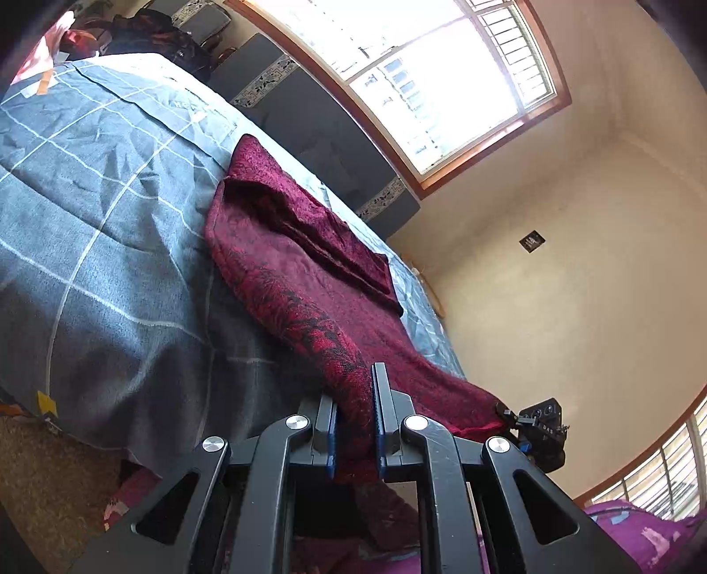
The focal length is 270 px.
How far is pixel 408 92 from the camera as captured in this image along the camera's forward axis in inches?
58.42

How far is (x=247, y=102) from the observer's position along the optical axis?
107.4cm

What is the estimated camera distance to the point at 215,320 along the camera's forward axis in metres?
0.203

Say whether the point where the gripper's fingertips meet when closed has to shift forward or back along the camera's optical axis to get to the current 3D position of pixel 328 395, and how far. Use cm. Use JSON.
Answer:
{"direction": "back", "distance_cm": 3.5}

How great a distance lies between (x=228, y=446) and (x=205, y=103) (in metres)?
0.660

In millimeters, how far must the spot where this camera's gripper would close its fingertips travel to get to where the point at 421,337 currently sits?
596

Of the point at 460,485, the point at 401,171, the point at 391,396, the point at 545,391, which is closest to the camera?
the point at 460,485

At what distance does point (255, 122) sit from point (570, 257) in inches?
90.85

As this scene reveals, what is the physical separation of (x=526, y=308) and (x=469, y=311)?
18.84 inches

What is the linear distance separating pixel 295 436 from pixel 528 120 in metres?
2.477

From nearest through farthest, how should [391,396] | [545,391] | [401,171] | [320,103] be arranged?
[391,396], [320,103], [545,391], [401,171]

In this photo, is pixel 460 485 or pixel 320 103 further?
pixel 320 103

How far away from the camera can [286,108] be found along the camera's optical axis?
45.91 inches

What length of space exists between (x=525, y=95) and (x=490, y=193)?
3.333 ft

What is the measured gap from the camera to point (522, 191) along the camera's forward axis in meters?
1.960

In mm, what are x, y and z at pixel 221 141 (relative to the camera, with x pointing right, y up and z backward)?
(-238, 282, -385)

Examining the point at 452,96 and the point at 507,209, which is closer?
the point at 452,96

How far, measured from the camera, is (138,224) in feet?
0.571

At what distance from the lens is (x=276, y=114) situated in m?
1.170

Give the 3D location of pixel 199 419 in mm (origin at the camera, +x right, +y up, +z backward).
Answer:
(-105, -81, -150)

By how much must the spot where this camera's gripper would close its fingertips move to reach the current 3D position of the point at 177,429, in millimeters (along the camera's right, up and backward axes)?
(-113, -48, -2)

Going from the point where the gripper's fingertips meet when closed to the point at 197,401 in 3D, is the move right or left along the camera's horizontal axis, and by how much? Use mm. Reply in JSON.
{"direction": "left", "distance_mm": 108}

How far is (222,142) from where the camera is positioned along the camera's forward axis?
0.389m

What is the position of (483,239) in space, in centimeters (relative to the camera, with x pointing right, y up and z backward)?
(115.0, 54.2, -221.1)

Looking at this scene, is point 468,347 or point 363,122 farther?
point 468,347

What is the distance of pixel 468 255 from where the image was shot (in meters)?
2.258

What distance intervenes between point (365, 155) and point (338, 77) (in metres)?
0.584
